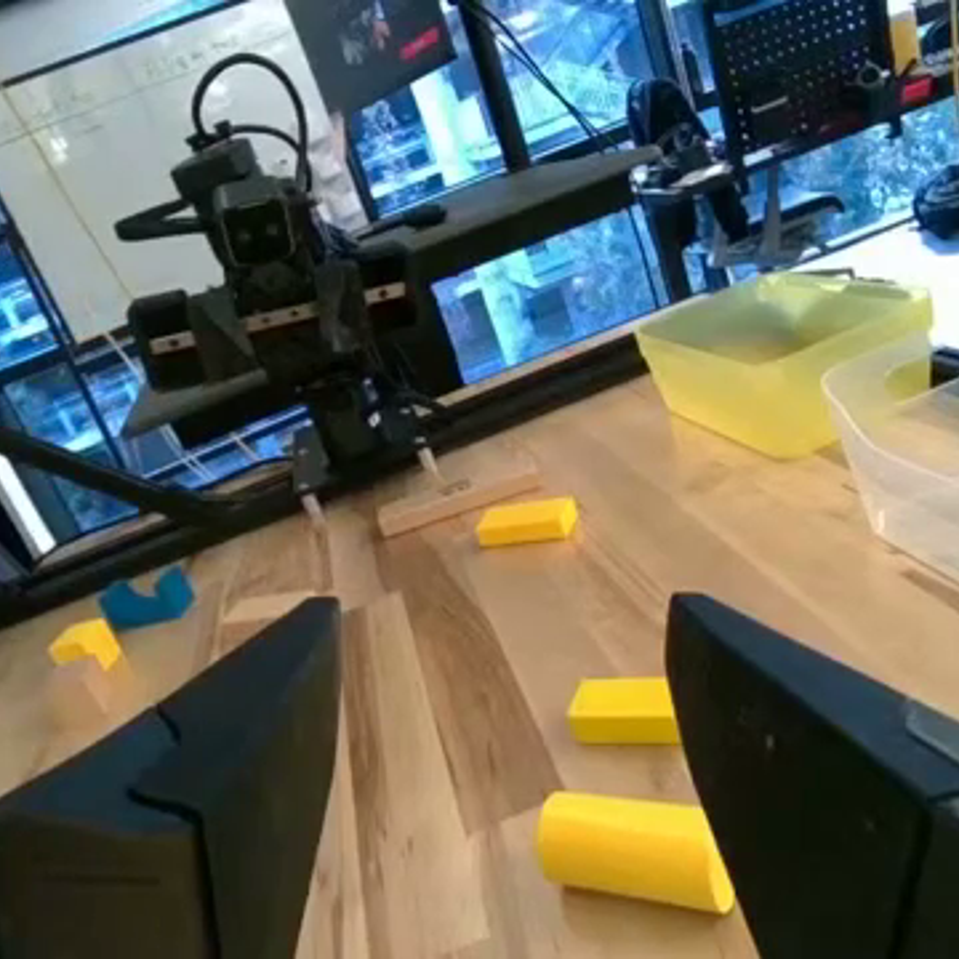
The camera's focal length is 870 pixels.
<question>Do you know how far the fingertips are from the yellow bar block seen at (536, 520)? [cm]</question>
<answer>44.5</answer>
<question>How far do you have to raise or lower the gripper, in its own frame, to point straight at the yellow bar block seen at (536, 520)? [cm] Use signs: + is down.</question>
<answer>16.0</answer>
